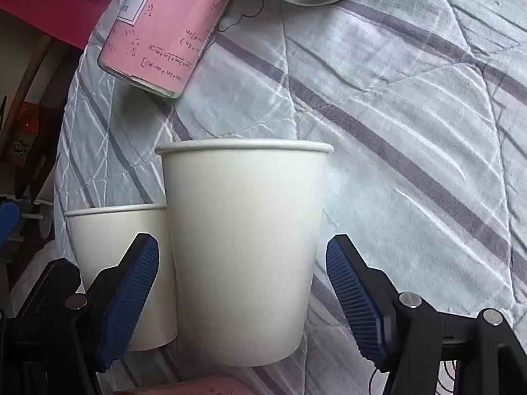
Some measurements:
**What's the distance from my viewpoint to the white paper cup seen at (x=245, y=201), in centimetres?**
around 9.9 centimetres

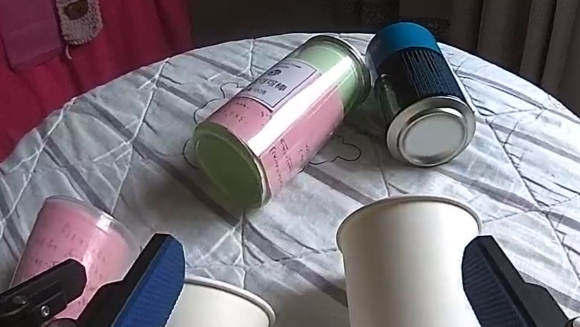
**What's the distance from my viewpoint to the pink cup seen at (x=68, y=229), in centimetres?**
around 19.7 centimetres

